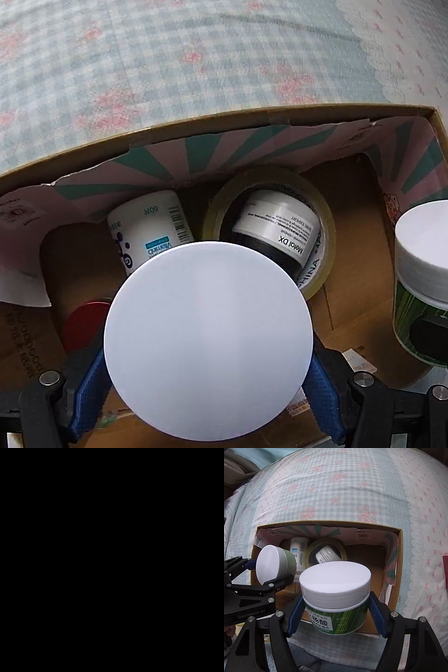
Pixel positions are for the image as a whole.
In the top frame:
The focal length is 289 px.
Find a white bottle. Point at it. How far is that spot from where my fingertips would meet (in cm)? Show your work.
Where the fingertips would meet: at (207, 324), depth ~ 13.1 cm
White bottle: at (151, 233), depth ~ 16.4 cm
Forward = object depth - fingertip depth = 16.4 - 13.1 = 3.3 cm
Right of the fingertips ~ -3.2 cm
Down from the fingertips ~ -4.4 cm
Distance = sqrt(forward**2 + right**2 + down**2) = sqrt(3.3**2 + (-3.2)**2 + (-4.4)**2) = 6.4 cm
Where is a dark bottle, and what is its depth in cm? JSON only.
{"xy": [275, 233], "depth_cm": 17.1}
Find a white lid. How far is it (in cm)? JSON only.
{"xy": [208, 341], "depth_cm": 8.4}
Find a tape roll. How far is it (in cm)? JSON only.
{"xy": [325, 224], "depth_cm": 19.0}
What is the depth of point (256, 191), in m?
0.184
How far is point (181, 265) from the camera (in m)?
0.086
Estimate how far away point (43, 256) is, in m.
0.190
